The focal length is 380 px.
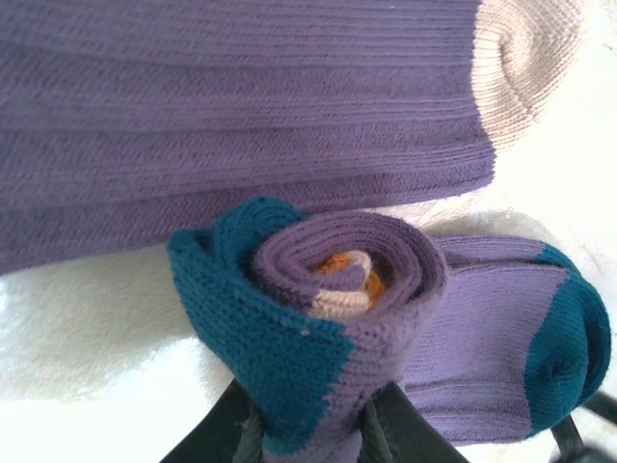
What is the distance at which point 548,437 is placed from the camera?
222 mm

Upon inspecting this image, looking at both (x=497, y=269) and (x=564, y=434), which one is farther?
(x=564, y=434)

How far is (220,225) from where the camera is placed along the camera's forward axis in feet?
0.259

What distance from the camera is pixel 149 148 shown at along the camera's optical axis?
0.075m

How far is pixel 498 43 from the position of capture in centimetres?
9.7

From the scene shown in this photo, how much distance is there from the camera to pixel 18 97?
64mm

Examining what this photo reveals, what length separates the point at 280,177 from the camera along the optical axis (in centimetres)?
8.8

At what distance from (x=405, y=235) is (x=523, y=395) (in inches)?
4.29

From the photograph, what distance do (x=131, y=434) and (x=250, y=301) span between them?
71 mm

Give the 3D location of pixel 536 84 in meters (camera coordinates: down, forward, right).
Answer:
(-0.038, 0.097, 0.060)

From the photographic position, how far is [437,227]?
13.0 centimetres

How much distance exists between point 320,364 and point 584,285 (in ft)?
0.430

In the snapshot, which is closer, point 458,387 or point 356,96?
point 356,96

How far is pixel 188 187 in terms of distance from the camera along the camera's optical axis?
8.0 centimetres

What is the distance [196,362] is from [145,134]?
0.208ft

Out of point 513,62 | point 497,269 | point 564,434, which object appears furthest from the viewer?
point 564,434

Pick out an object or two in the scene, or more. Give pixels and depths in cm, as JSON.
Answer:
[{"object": "tight roll", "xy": [318, 309], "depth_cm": 6.9}]

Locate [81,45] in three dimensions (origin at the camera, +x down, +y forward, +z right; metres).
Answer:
(-0.032, 0.065, -0.039)
